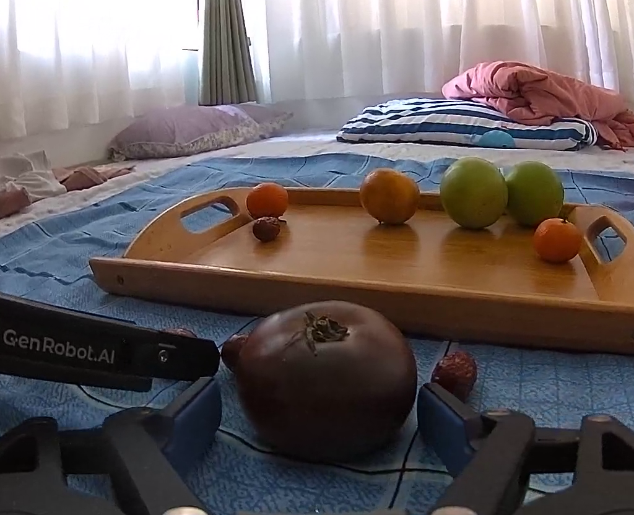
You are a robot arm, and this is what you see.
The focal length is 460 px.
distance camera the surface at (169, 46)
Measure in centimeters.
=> Around 164.1 cm
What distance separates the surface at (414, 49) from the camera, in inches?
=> Around 65.0 in
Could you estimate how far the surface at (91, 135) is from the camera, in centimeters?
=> Around 139.9 cm
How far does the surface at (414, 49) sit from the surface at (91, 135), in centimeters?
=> Around 123.1 cm
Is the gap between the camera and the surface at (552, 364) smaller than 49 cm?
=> Yes
